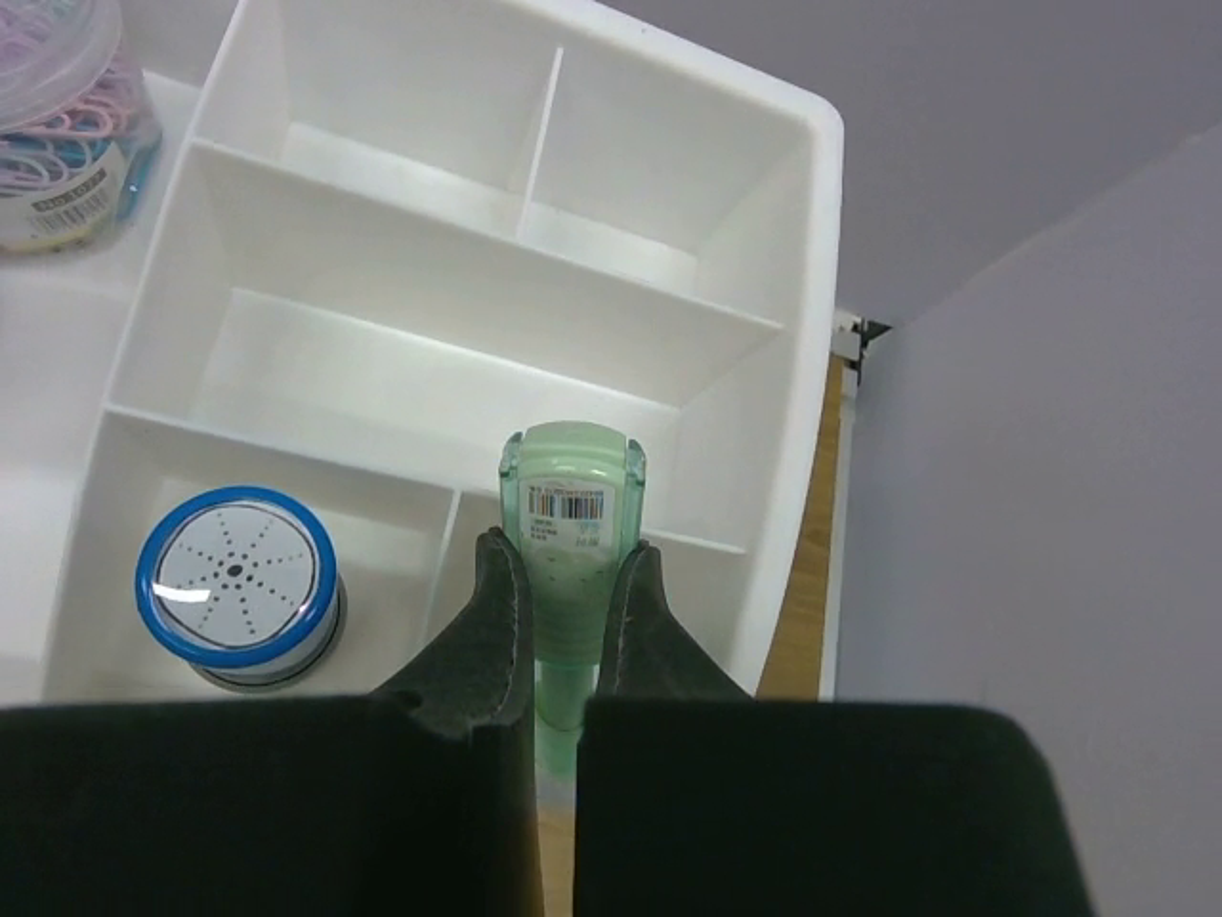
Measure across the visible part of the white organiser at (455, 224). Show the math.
Physical size ≈ 13.5 cm
Edge pixels: (125, 341), (821, 376)
Size in pixels = √((821 − 125)² + (376 − 341)²) = 697 px
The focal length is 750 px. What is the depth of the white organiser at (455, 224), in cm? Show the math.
Distance = focal length × physical size / size in pixels = 750 × 13.5 / 697 = 14.5 cm
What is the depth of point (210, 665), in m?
0.106
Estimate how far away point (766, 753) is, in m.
0.033
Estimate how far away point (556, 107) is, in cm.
17.9
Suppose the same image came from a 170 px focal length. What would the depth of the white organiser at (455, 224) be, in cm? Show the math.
Distance = focal length × physical size / size in pixels = 170 × 13.5 / 697 = 3.3 cm
